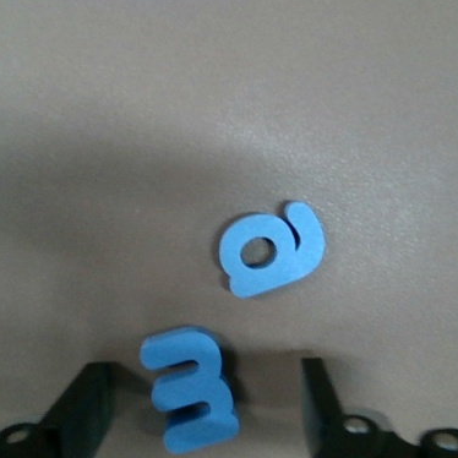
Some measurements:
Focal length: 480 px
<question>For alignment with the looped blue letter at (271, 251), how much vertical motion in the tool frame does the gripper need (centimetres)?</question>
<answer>4.6 cm up</answer>
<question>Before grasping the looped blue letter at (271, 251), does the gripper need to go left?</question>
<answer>no</answer>
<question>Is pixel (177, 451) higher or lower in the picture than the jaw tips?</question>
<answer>lower</answer>
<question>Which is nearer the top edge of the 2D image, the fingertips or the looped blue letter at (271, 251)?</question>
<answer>the looped blue letter at (271, 251)</answer>
